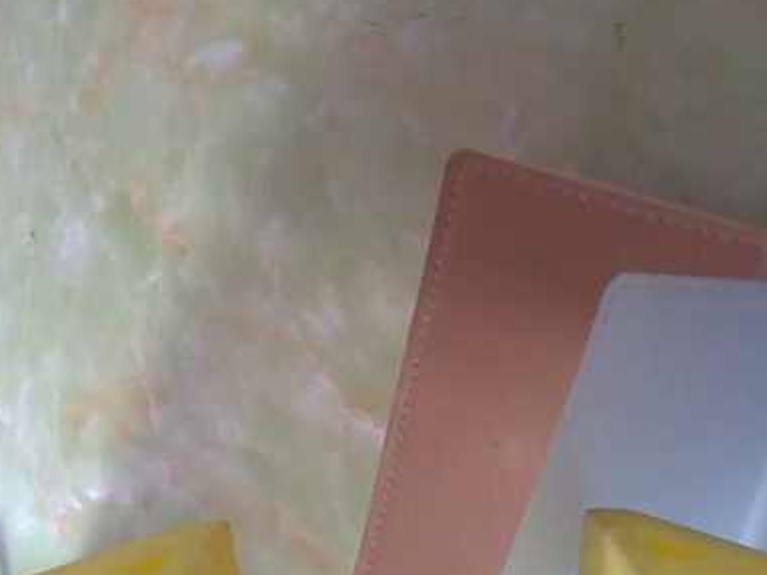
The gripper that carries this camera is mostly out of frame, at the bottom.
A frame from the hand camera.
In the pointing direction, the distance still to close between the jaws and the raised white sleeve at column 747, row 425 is 0.026 m.
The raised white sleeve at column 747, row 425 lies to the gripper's right.
